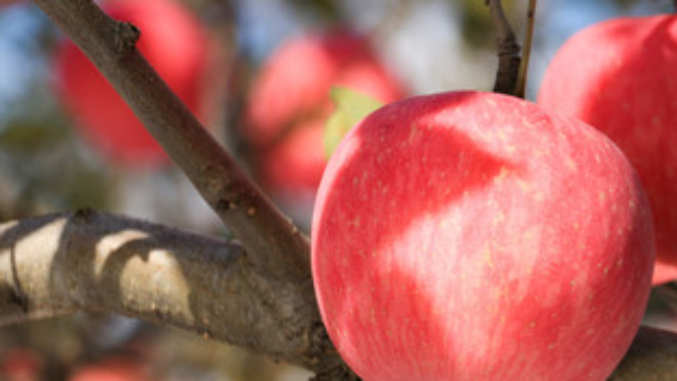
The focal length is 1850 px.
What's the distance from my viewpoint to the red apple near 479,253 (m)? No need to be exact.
0.43
